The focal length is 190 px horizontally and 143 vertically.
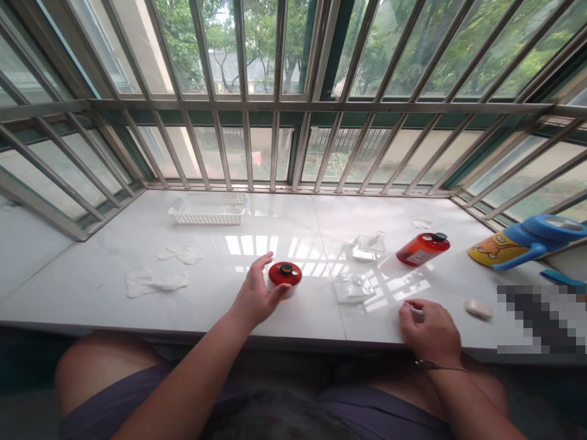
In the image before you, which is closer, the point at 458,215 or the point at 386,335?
the point at 386,335

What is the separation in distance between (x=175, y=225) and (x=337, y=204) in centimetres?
69.0

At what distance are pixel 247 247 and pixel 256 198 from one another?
1.872 ft

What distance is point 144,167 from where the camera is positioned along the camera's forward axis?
30.68 inches

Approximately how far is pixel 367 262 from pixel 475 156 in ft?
2.368

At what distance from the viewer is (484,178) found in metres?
0.893

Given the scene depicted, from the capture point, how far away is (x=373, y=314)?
484mm

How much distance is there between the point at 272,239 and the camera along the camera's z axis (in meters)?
1.288

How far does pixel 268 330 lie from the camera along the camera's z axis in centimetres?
42.1

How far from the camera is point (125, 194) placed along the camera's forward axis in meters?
0.714

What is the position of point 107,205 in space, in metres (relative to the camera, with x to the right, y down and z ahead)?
(-0.744, -0.075, 0.651)

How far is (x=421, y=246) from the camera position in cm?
55.4

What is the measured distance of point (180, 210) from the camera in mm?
654

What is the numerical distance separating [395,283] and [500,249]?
0.984 meters

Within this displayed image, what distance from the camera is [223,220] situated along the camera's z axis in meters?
0.630

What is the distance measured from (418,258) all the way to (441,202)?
0.530 meters

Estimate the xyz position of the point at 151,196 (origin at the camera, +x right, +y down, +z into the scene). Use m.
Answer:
(-0.641, -0.138, 0.763)

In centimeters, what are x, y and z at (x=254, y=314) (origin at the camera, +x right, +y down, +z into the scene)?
(-7.1, 22.3, 33.4)

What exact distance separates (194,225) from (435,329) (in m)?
0.723
